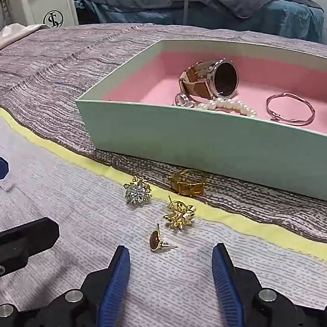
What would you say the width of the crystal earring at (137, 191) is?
About 0.018 metres.
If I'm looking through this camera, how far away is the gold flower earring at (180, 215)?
About 0.142 metres.
